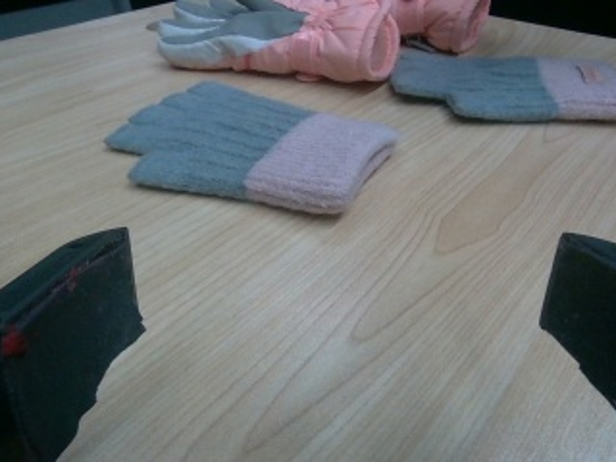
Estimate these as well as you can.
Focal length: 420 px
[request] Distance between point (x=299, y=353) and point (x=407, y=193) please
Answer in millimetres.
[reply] 108 millimetres
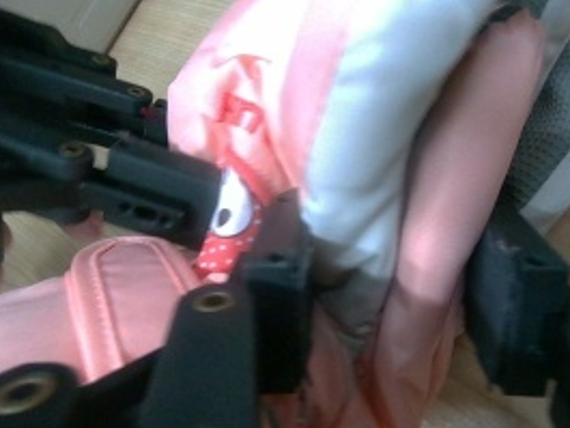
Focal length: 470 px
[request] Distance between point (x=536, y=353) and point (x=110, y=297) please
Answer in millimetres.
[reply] 74 millimetres
